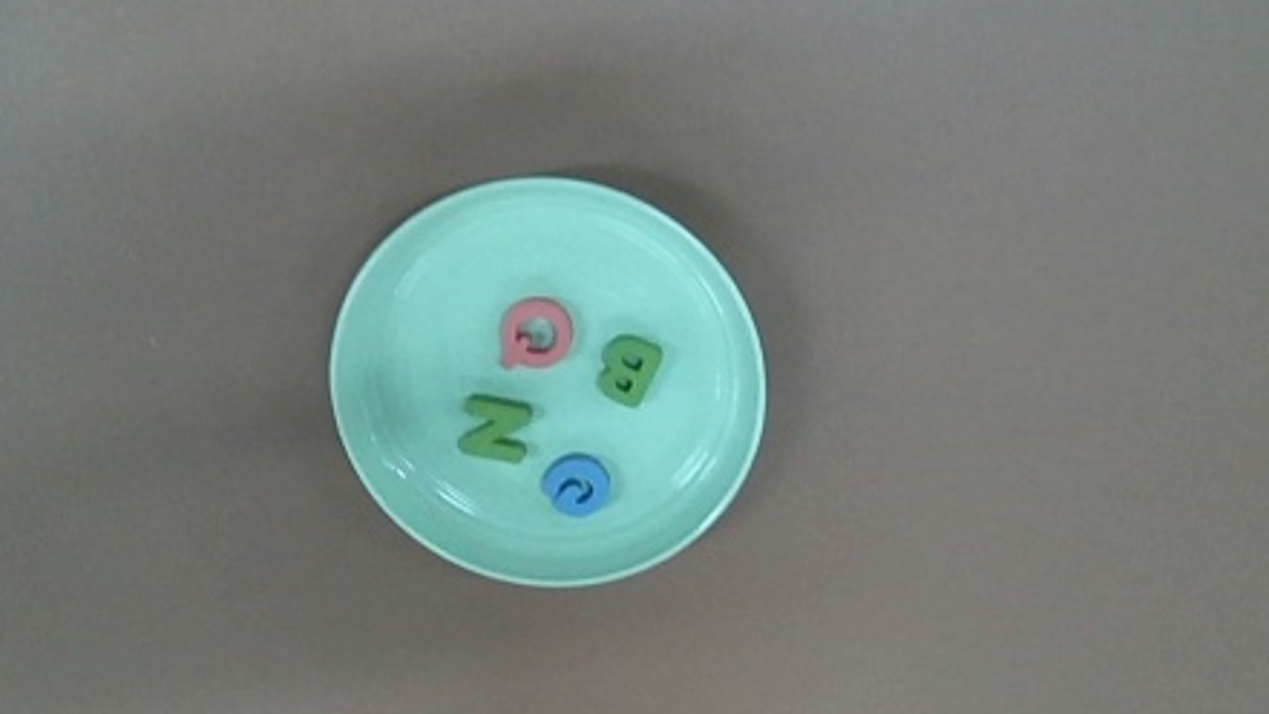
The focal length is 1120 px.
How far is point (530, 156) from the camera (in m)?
0.49
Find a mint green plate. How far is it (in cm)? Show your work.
Location: (435, 338)
Edge pixels: (332, 382), (763, 382)
Size in pixels = 763 − 332 = 431 px
True size ≈ 19.7 cm
Depth = focal length × true size ÷ size in pixels = 1120 × 19.7 ÷ 431 = 51.2 cm
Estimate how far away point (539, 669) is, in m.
0.60
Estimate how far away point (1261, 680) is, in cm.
57.7
